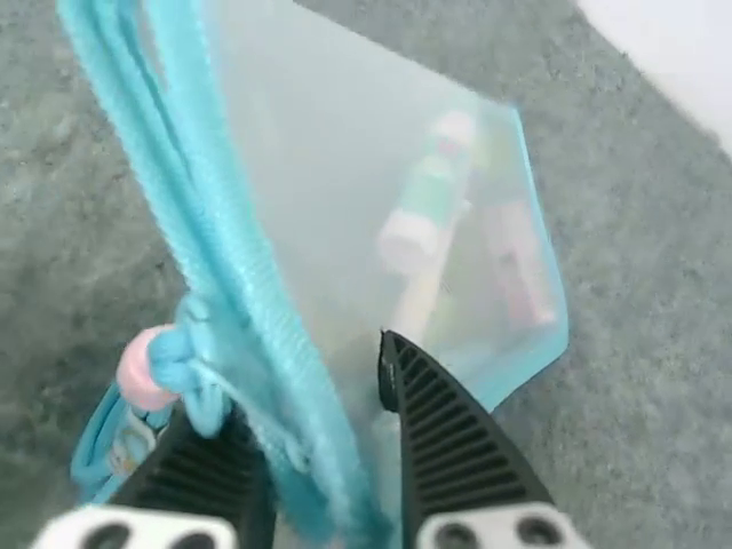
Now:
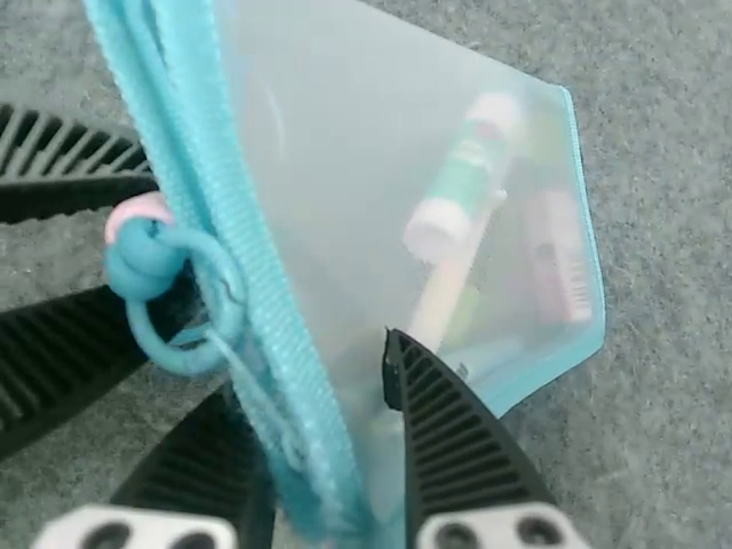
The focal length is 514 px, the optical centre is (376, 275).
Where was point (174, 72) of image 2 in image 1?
moved
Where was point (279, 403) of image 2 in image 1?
moved
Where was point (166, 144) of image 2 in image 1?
moved
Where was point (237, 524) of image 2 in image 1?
on the gripper
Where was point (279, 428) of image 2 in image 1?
moved
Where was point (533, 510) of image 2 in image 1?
on the gripper
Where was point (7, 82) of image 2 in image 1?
out of view
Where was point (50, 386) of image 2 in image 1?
on the gripper
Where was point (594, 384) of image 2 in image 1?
hidden
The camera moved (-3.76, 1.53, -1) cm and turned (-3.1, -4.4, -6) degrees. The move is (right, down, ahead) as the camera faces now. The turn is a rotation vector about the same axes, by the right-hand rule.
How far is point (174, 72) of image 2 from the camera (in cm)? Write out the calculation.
In image 1: it moved, so can't triangulate
Estimated depth ≈ 8.7 cm
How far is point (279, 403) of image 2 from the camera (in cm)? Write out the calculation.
In image 1: it moved, so can't triangulate
Estimated depth ≈ 9.4 cm
